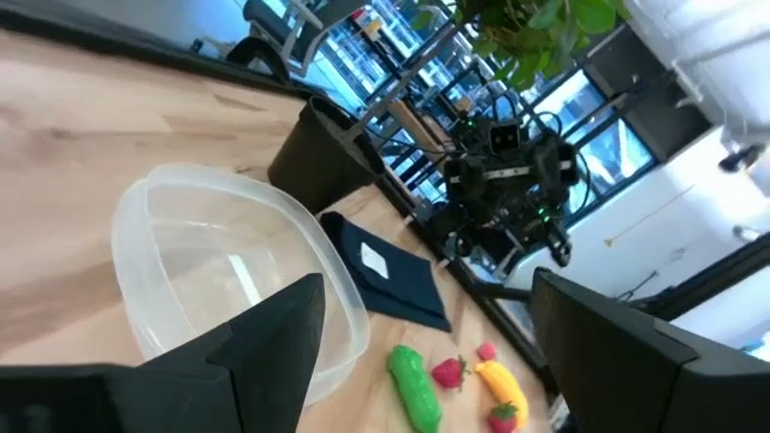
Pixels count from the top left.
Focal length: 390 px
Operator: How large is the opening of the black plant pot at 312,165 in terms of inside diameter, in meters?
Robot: 0.113
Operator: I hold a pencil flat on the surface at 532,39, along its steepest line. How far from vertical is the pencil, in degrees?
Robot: 57
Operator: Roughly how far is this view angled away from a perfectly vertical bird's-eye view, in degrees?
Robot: 71
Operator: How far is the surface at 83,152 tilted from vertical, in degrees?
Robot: 90
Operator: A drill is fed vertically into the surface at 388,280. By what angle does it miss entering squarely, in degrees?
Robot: 1
